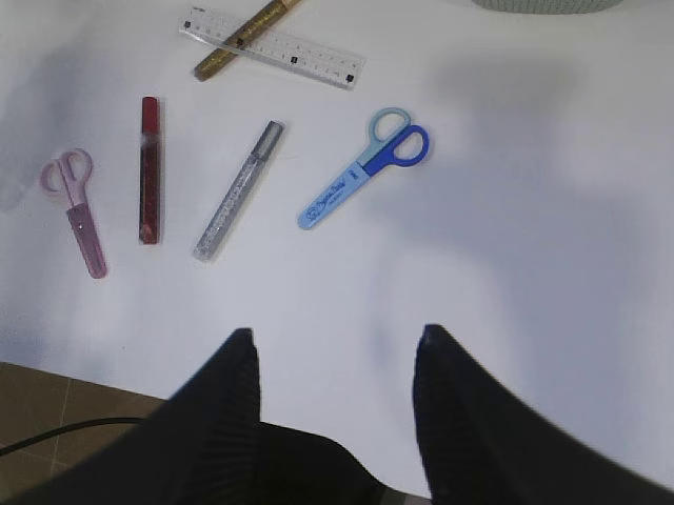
What's the remaining forward stroke to the pink scissors near 68,192?
(1) 82cm
(2) 126cm
(3) 54cm
(4) 35cm
4
In the wrist camera image, does the gripper need to move up or down to point straight at the gold glue pen near 249,26?
(1) up
(2) down
1
how much further does the gripper need to advance to be level with the blue scissors near 377,157
(1) 257cm
(2) 29cm
(3) 60cm
(4) 125cm
2
